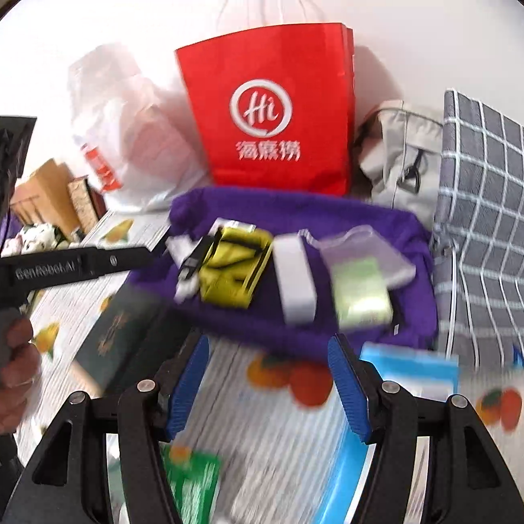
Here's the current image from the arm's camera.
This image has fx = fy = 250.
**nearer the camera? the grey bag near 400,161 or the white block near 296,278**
The white block

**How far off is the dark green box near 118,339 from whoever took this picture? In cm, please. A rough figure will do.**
20 cm

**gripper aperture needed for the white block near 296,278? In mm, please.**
33 mm

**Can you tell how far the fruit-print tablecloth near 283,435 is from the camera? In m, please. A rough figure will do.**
0.19 m

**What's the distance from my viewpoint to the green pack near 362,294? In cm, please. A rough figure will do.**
23 cm

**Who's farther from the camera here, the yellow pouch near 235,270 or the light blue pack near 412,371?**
The yellow pouch

